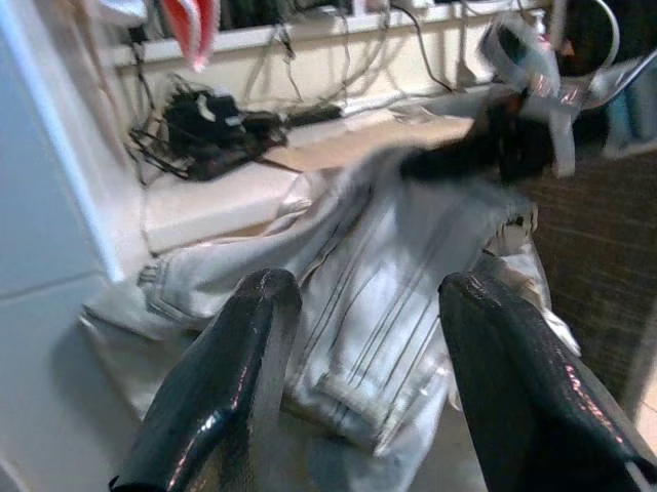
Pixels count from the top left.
Compute the norm of the vector from the spot at 263,51 to the spot at 84,379. Measure in cm. Number only.
78.8
What's the depth to the spot at 263,51 in cm? Number only.
91.0
depth of the spot at 41,109
Measure in cm. Number only.
26.3
What depth would a depth sensor at the camera report for the spot at 259,339 in cm? Number only.
6.9
How much distance separates the camera from the spot at 140,327 in cm? Number only.
32.0
Straight-line distance, the spot at 259,339 to the spot at 470,260 in cm? Number only.
27.1
The spot at 140,327 is how far from the spot at 436,231 in cm? Number only.
24.1
If I'm looking through this camera, how far away is the spot at 436,231 in cm? Number only.
32.3
